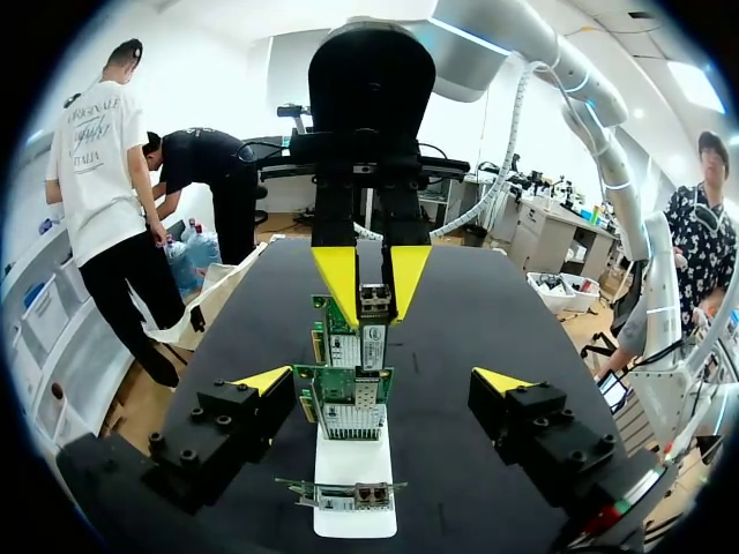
Tell me if the surface at (258, 129) is farther away than the surface at (278, 365). (Y/N)
=> Y
What distance separates the surface at (418, 368) from the camera in m?
=> It's 0.33 m away.
Which of the surface at (546, 259) and the surface at (575, 193) is at the front, depth-wise?
=> The closer one is the surface at (546, 259).
depth of the surface at (554, 109)
[m]
=> 1.87 m, roughly.
From this vantage point, how far off is the surface at (504, 206) in m?
=> Maybe 2.11 m.
Report the point-to-point distance between the surface at (546, 259) and the surface at (418, 368). [m]
=> I'd say 1.92 m.
